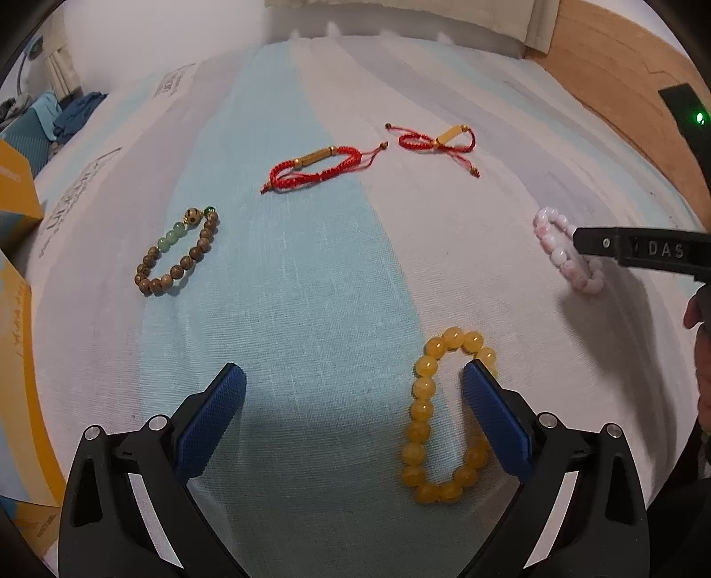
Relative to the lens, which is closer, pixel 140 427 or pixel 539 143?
pixel 140 427

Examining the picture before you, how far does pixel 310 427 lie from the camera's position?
10.3 cm

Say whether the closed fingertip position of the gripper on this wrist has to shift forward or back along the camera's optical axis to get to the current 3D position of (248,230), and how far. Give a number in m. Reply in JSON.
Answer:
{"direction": "forward", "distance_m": 0.025}

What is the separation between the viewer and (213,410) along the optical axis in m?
0.079

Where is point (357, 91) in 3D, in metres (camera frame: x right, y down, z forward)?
(0.007, -0.318, 0.349)

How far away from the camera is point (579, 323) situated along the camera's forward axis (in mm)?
131

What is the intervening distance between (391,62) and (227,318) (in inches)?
29.27

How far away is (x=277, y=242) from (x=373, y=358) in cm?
8.4

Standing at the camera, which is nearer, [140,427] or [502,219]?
[140,427]

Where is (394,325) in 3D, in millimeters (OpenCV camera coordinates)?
(19, 16, 127)

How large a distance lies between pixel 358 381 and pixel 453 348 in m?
0.047

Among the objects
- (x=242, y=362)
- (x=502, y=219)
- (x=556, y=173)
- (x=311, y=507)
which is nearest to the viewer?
(x=311, y=507)

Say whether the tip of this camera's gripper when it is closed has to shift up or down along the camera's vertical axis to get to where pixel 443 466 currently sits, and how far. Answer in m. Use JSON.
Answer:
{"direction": "down", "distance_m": 0.039}

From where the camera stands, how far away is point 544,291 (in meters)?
0.142

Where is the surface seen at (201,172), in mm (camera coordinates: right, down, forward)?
(-137, -108, 201)

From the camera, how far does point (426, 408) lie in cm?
10.5

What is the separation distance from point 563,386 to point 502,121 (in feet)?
1.322

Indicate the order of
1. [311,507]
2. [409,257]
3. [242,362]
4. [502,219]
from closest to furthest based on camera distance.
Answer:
1. [311,507]
2. [242,362]
3. [409,257]
4. [502,219]

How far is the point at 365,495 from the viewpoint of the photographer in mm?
89

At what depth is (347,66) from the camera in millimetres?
465

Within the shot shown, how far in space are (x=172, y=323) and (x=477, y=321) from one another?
0.160 meters

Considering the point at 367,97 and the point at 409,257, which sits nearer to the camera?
the point at 409,257

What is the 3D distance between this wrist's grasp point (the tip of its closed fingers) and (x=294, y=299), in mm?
43

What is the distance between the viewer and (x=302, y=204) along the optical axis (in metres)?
0.168

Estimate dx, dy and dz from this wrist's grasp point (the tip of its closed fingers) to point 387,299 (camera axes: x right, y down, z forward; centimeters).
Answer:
(1.7, -3.1, 0.4)

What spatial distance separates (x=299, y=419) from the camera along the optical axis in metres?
0.104

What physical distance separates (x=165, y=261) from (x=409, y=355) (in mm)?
153
